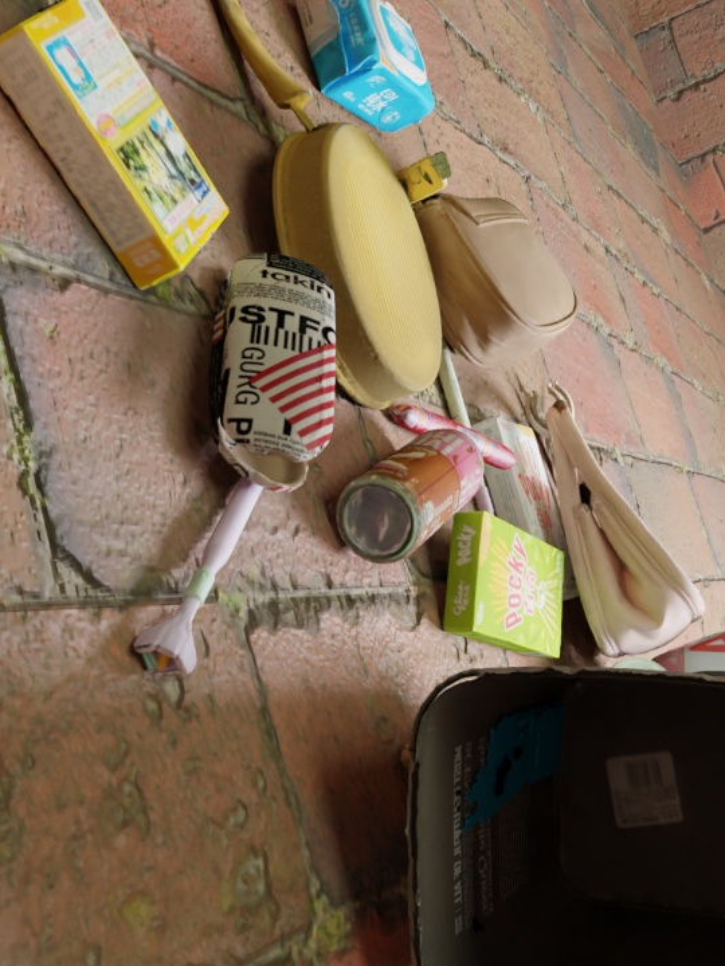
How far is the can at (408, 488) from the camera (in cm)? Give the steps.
Edges: (338, 533), (478, 435)
Physical span: about 11.2 cm
Apparent span = sqrt((478 - 338)^2 + (533 - 435)^2) = 171 px
Focal length: about 1230 px
Depth = focal length * physical span / apparent span = 1230 * 11.2 / 171 = 80.6 cm
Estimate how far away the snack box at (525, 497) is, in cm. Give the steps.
Edges: (516, 422), (565, 599)
Physical span: about 15.5 cm
Apparent span = sqrt((565 - 516)^2 + (599 - 422)^2) = 184 px
Depth = focal length * physical span / apparent span = 1230 * 15.5 / 184 = 103.6 cm
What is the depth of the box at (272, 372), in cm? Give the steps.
Edges: (277, 254), (277, 492)
Physical span: about 13.4 cm
Apparent span = 492 - 254 = 238 px
Depth = focal length * physical span / apparent span = 1230 * 13.4 / 238 = 69.3 cm
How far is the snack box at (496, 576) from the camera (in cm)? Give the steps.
Edges: (504, 520), (504, 649)
Physical span: about 9.6 cm
Apparent span = 649 - 520 = 129 px
Depth = focal length * physical span / apparent span = 1230 * 9.6 / 129 = 91.5 cm
